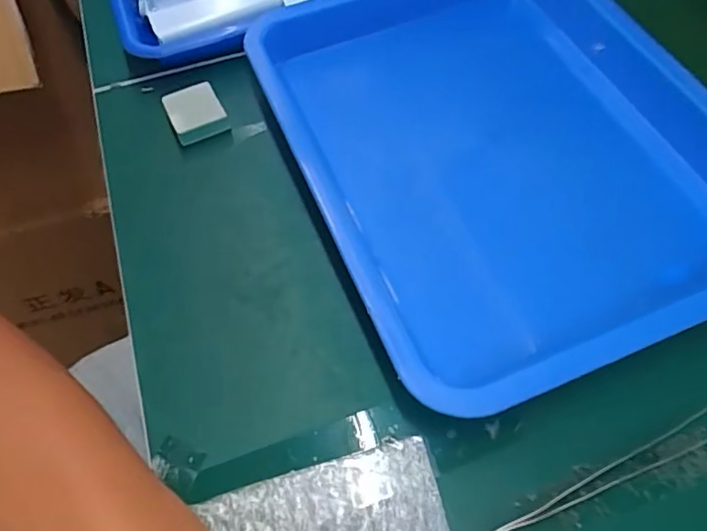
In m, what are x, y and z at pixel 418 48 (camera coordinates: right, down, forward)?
(0.053, -0.178, 0.452)

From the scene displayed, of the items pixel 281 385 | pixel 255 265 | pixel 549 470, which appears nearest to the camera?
pixel 549 470

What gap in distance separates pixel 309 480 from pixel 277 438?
0.03 metres

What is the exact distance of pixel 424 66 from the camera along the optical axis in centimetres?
46.1

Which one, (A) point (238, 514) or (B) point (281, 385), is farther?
(B) point (281, 385)

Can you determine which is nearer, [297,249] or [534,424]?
[534,424]

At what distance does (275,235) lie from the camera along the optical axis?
1.177 ft

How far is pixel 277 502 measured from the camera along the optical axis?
274 mm

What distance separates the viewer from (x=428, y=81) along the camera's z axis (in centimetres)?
46.7

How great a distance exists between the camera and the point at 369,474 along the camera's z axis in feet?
0.91

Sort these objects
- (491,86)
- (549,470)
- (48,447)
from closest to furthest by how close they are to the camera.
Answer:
(48,447), (549,470), (491,86)

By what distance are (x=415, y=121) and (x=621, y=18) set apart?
17.2 cm

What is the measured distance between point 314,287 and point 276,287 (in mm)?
24

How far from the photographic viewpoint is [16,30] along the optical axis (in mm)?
455

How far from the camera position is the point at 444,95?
47.2 centimetres

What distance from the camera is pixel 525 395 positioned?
0.27 m

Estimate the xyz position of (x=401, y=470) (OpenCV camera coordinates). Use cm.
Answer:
(2.4, 10.3, 27.9)

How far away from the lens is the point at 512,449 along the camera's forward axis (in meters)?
0.28

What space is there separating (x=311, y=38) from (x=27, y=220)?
0.52 meters

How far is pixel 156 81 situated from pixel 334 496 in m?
0.33

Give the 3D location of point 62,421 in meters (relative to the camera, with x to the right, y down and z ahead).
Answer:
(-0.134, 0.072, 0.256)

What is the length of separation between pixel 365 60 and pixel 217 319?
0.25 m

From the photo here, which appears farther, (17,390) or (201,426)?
(201,426)
